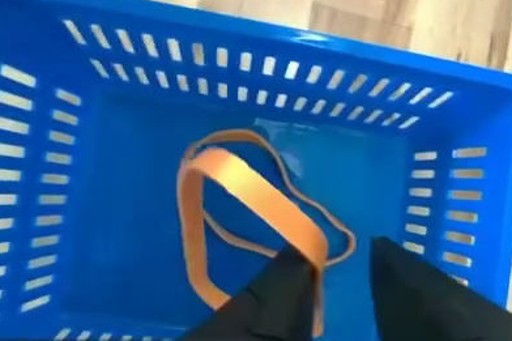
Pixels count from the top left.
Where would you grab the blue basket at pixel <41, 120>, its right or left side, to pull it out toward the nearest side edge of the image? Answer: Left
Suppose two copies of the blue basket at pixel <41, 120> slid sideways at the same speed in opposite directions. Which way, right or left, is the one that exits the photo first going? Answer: Left
